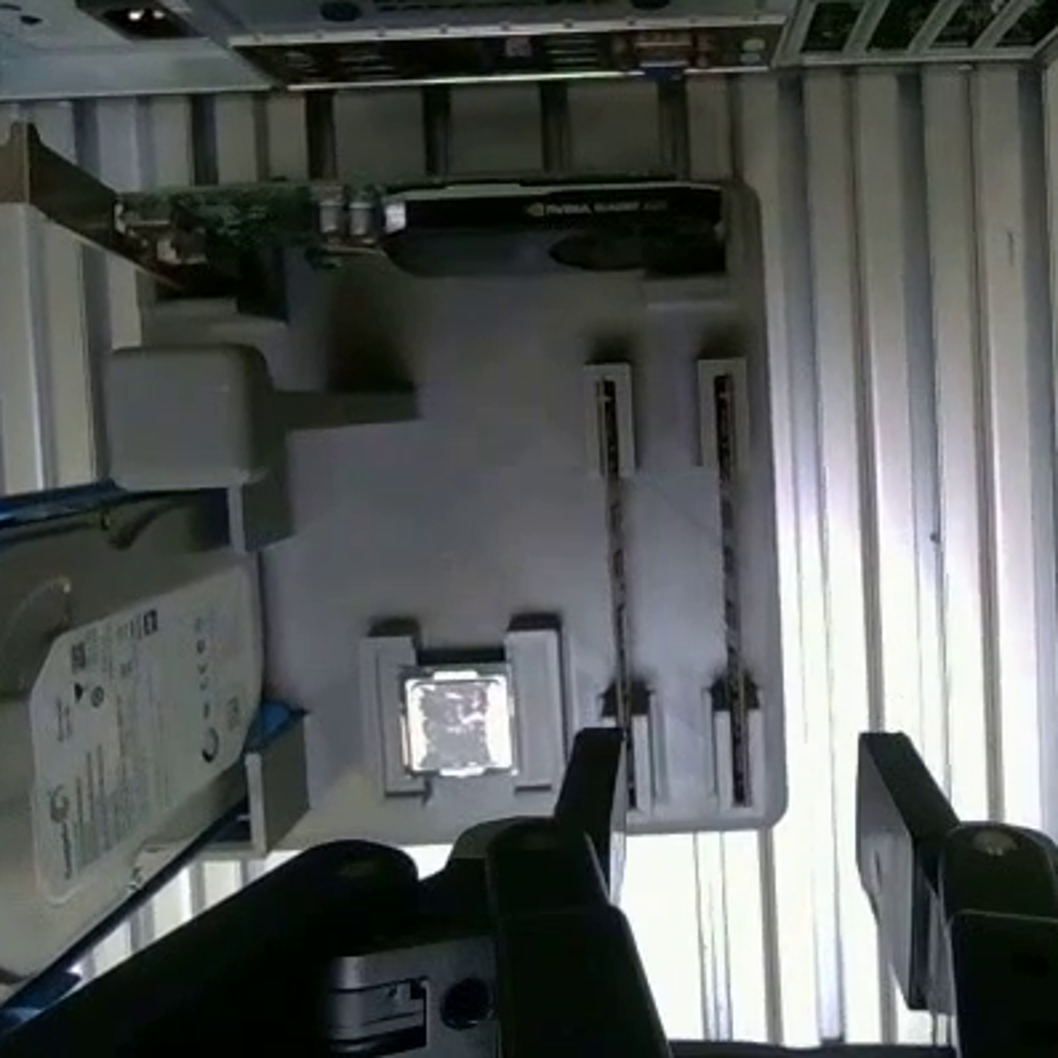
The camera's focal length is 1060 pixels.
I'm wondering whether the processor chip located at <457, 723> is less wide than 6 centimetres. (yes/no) yes
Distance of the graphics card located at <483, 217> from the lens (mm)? 271 millimetres, roughly.
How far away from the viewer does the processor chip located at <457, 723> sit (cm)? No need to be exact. 34 centimetres.
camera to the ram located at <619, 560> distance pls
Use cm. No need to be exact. Somewhere near 35 centimetres.
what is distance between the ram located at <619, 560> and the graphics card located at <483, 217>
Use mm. My estimate is 127 millimetres.
